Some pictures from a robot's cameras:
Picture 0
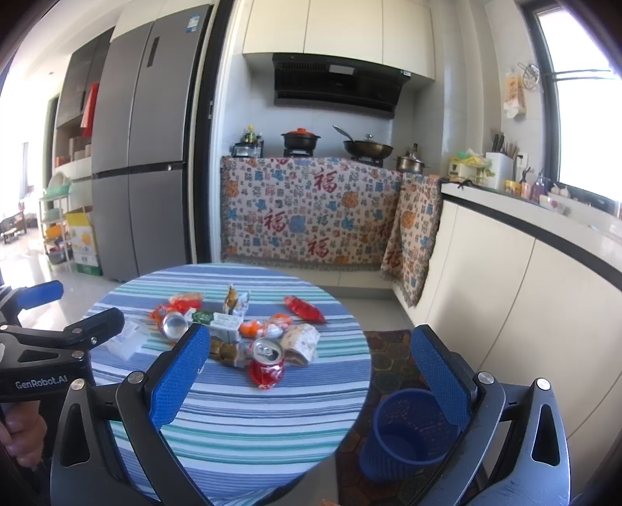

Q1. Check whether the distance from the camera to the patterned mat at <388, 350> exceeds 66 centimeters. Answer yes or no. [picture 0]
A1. yes

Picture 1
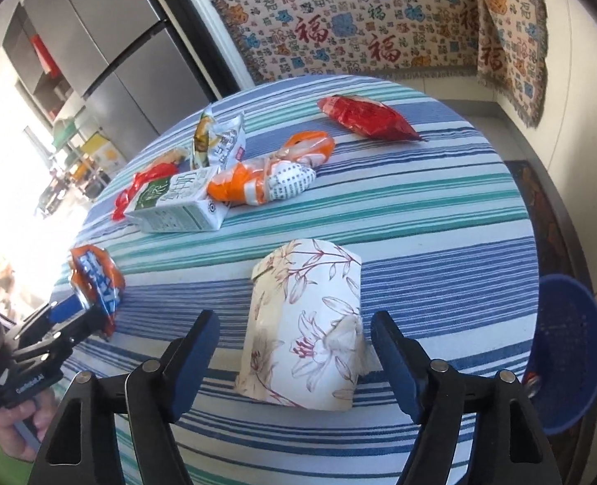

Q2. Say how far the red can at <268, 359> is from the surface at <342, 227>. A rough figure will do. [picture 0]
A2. Estimated: 100 centimeters.

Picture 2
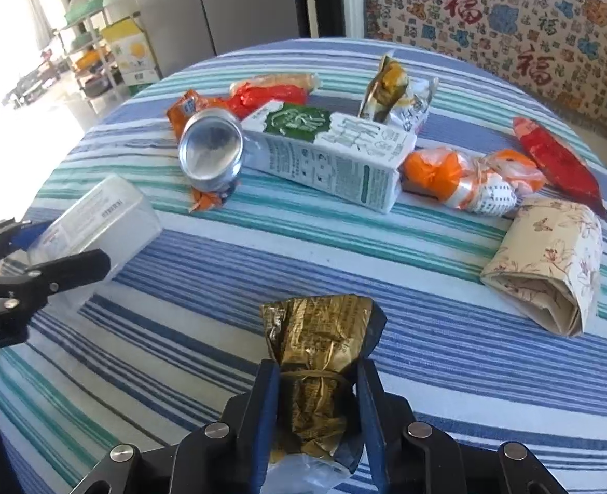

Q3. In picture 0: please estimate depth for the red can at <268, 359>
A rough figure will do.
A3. The depth is 34 centimeters.

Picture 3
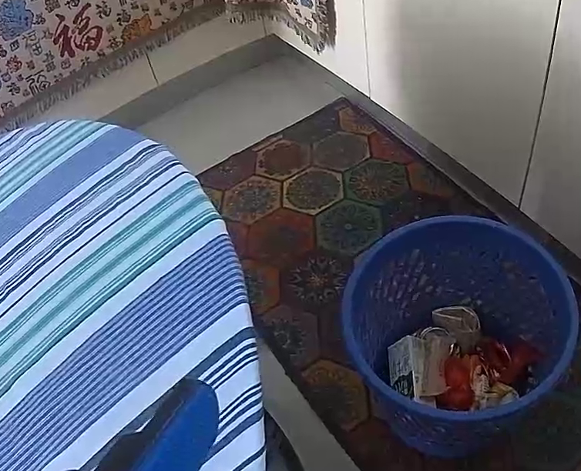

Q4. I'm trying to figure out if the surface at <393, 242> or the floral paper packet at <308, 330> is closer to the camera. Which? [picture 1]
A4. The closer one is the floral paper packet at <308, 330>.

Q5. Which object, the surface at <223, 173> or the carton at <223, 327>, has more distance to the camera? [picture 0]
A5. It's the surface at <223, 173>.

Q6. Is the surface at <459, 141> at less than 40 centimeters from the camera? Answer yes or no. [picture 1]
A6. yes

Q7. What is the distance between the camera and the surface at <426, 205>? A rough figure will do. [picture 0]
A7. About 99 centimeters from the camera.

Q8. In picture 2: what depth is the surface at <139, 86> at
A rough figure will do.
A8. It's about 144 centimeters away.

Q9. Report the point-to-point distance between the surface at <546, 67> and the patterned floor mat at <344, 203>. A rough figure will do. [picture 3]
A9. Looks like 50 centimeters.

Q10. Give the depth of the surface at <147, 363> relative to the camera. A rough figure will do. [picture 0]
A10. That's 32 centimeters.

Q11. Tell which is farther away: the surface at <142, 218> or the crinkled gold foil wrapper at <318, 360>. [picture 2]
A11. It's the surface at <142, 218>.

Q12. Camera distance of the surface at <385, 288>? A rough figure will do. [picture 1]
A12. I'd say 14 centimeters.

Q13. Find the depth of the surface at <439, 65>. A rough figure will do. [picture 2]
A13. The depth is 35 centimeters.

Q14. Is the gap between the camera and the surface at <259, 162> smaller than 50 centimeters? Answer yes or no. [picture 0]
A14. no

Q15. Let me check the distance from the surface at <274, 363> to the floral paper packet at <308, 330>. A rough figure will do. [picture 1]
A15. I get 2 centimeters.

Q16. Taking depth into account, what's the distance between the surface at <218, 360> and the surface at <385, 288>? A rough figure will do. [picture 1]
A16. Around 11 centimeters, point to point.

